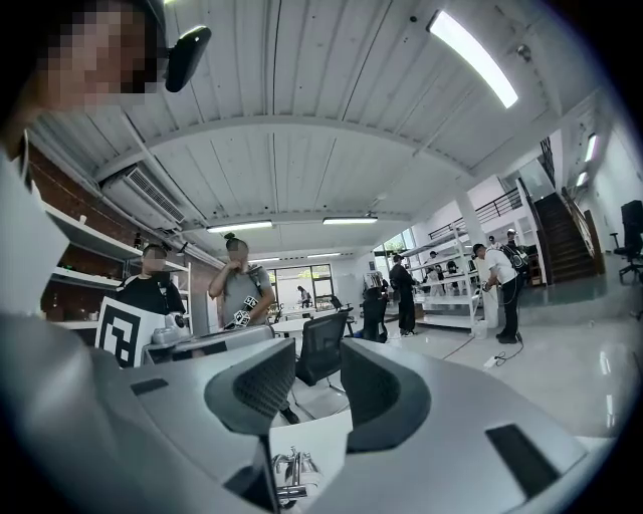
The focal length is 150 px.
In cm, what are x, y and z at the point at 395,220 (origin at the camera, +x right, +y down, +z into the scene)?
(187.8, -103.9, 343.2)

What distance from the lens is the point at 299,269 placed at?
175.47 inches

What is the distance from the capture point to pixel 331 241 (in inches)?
178.22

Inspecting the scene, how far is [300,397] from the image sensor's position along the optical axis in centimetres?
138.6

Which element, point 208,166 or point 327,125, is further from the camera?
point 208,166

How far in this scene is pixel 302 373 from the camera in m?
1.202

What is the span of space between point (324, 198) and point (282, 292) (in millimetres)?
2835

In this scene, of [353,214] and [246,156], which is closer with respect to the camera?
[246,156]

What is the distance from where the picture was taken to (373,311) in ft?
6.157

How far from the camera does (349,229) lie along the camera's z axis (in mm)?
3969

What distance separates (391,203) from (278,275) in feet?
11.420

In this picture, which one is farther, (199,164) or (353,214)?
(353,214)

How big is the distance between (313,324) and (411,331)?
8.708 feet

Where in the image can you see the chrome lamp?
[290, 472]

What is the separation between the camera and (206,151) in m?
1.306

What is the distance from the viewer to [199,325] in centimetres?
263.3

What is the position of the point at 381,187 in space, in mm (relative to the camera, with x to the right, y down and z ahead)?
(1135, -1373, 2485)

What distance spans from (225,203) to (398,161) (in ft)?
9.424
